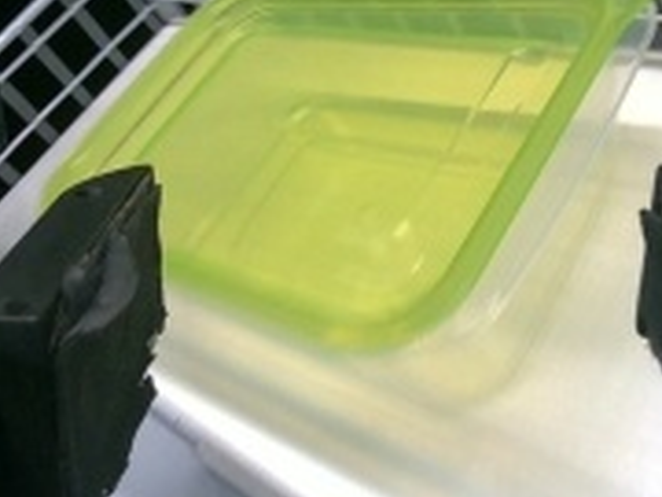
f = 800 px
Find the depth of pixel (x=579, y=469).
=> 165 mm
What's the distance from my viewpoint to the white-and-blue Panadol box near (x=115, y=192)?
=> no white-and-blue Panadol box in view
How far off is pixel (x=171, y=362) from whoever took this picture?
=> 239 mm
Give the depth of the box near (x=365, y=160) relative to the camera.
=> 204 mm
